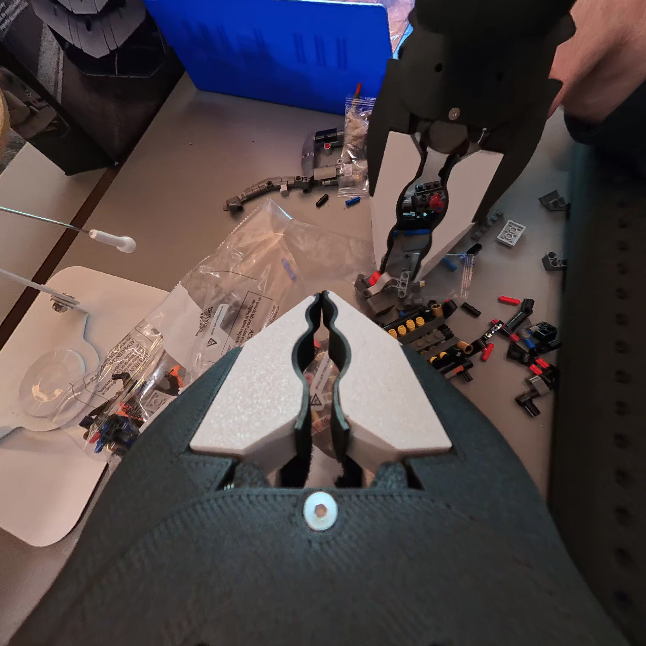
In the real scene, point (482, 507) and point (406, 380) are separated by 1.4 inches, point to point.
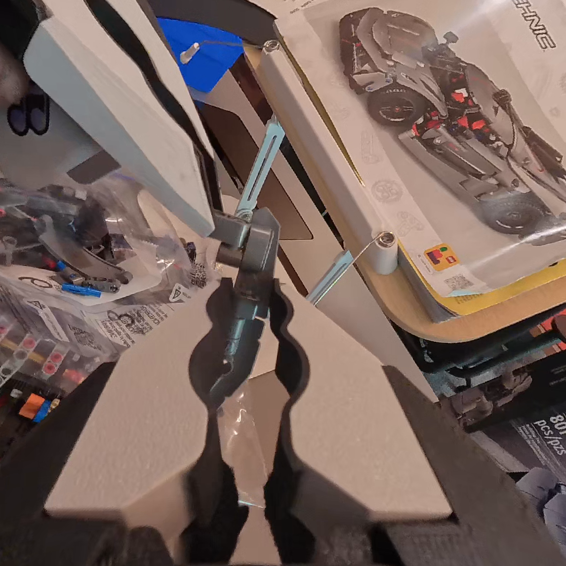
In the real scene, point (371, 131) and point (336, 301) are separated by 11.2 inches, point to point.
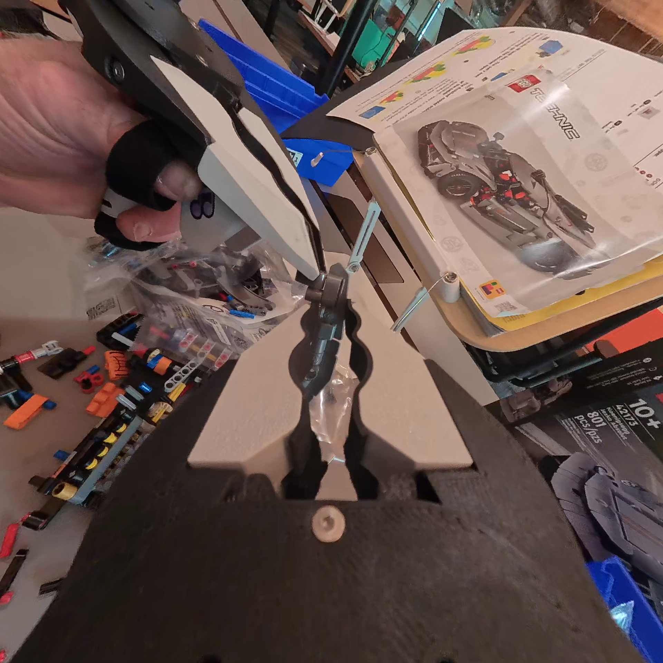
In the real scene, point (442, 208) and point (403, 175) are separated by 2.3 inches, point to point.
